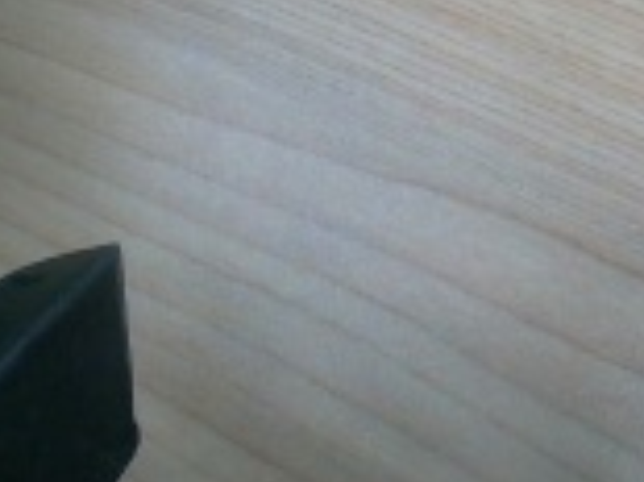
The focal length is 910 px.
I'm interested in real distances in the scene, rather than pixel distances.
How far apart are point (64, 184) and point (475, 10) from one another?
0.08 m

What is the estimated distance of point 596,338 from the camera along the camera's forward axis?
13.8cm

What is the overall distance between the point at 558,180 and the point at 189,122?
0.210 ft

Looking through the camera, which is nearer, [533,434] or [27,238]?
[533,434]

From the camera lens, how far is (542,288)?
142mm

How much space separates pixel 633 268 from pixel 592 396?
0.075ft

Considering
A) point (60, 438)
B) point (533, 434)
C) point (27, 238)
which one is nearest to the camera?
point (60, 438)

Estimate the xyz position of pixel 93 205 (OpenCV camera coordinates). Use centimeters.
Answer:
(-3.8, -0.6, 15.4)

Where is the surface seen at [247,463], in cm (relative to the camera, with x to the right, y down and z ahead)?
(-1.1, 3.3, 13.5)

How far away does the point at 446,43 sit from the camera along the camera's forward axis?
16.2 cm

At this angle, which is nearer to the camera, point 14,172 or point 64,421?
point 64,421

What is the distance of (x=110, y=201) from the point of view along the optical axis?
154 mm

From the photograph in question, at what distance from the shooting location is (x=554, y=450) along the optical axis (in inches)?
5.17

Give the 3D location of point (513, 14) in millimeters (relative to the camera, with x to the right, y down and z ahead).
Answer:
(35, -41, 163)

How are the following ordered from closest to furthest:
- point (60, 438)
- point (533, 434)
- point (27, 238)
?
point (60, 438), point (533, 434), point (27, 238)

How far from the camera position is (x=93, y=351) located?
0.09 meters

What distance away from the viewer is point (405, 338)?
0.460 ft

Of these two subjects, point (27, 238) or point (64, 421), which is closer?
point (64, 421)

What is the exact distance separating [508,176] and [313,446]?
0.180 feet

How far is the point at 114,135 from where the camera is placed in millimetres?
159

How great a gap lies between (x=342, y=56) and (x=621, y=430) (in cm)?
8.0

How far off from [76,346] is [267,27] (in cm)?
9.4

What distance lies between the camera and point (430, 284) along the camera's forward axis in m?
0.14
